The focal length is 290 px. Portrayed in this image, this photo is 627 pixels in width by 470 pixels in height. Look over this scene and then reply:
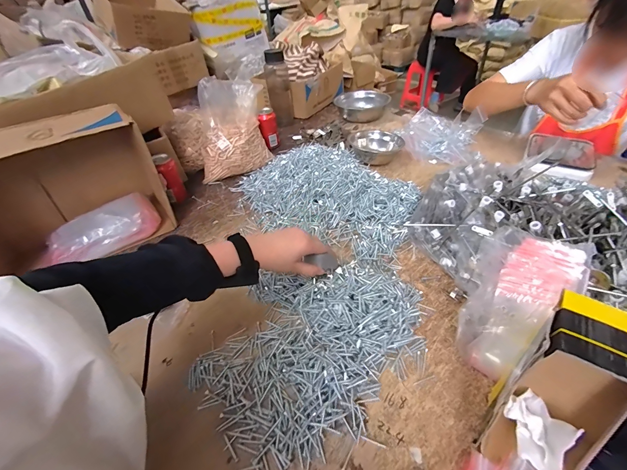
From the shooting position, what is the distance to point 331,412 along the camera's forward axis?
369 mm

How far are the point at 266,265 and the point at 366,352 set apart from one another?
0.19 meters

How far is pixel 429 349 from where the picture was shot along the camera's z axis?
1.425 feet

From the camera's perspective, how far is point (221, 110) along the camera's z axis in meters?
0.95

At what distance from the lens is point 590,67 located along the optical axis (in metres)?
0.79

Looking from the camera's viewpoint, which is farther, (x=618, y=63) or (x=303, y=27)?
(x=303, y=27)

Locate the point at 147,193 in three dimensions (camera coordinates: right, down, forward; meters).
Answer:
(-0.400, -0.100, 0.708)

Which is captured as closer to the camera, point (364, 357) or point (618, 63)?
point (364, 357)

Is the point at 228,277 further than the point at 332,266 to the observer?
No

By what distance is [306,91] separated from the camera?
3.655ft

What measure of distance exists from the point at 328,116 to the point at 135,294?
1003mm

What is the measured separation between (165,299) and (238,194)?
0.42m

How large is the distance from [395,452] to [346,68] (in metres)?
2.56

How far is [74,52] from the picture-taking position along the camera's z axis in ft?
2.07

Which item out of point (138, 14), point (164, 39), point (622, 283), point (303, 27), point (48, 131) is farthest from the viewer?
point (303, 27)

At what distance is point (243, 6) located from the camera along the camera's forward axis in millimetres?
1300

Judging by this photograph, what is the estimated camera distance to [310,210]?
0.65 metres

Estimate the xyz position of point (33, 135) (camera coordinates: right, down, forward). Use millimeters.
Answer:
(-458, -163, 481)

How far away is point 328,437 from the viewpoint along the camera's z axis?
355 mm

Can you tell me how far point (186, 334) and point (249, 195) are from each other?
0.39 m

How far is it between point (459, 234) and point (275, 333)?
371 mm

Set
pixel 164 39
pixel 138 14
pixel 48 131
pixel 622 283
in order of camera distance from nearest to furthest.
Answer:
pixel 622 283
pixel 48 131
pixel 138 14
pixel 164 39

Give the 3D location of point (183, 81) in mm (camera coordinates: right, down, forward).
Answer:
(-523, -617, 1184)
